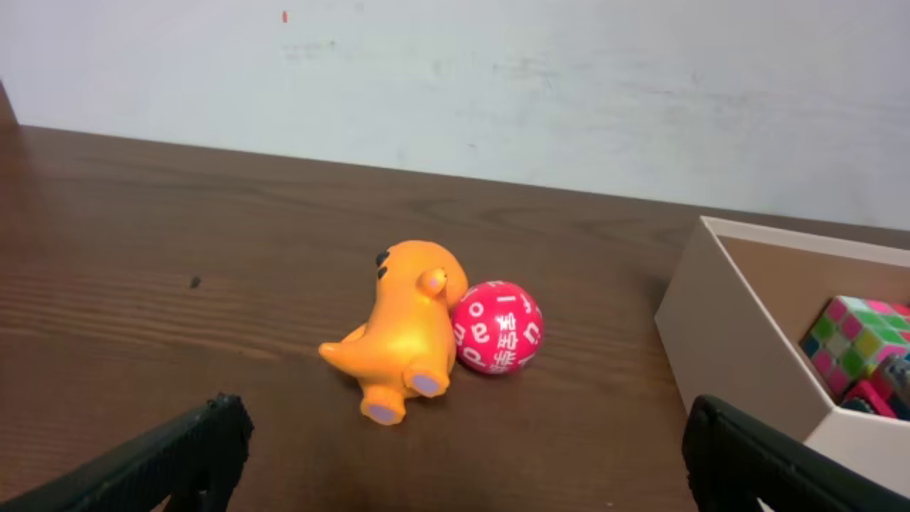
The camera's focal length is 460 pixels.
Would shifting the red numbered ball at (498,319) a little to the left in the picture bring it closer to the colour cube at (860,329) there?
no
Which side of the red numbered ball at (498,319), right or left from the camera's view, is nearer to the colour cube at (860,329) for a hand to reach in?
right
